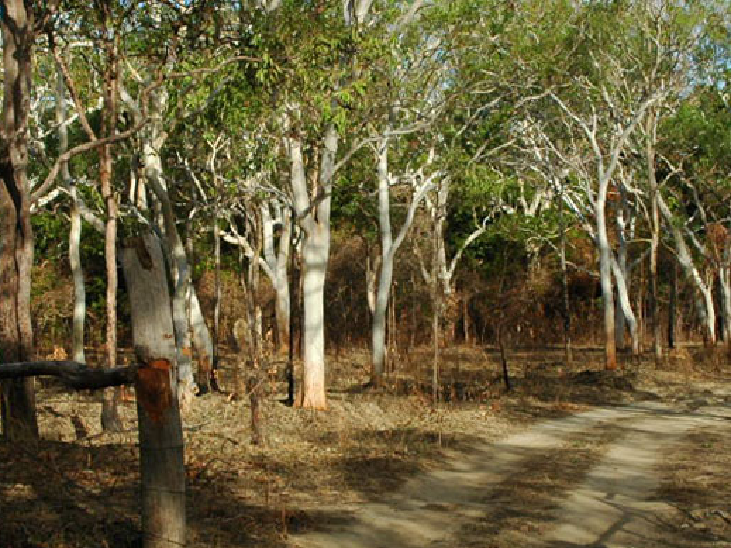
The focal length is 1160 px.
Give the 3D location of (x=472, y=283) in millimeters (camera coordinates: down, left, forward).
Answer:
(403, -4331, 46690)

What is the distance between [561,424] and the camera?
19.9m

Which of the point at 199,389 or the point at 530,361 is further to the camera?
the point at 530,361

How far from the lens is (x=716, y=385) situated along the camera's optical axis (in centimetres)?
2839

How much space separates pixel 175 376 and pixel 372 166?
2146cm

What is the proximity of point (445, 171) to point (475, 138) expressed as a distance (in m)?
1.13

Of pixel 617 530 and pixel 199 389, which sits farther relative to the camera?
pixel 199 389

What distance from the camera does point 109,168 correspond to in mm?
15617

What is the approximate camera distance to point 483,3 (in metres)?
21.8

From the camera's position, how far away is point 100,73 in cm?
1812

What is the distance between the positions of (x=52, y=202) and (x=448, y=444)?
647 inches

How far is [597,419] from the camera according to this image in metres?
21.1

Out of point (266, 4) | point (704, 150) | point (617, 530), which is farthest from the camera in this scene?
point (704, 150)

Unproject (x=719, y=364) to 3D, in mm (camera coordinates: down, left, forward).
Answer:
(2532, -9957, 32078)

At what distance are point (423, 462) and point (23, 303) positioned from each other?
5.05m

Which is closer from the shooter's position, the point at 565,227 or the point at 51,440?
the point at 51,440

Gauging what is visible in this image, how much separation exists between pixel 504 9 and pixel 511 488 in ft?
43.6

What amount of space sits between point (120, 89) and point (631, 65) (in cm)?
1858

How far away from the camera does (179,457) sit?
8.06 m

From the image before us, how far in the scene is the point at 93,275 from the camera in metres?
41.0

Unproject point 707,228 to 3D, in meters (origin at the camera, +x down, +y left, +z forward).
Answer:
(-1.64, -12.37, 41.39)

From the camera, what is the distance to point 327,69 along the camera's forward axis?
14805 mm

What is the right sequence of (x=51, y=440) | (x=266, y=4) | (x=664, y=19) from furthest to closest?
(x=664, y=19) > (x=266, y=4) > (x=51, y=440)
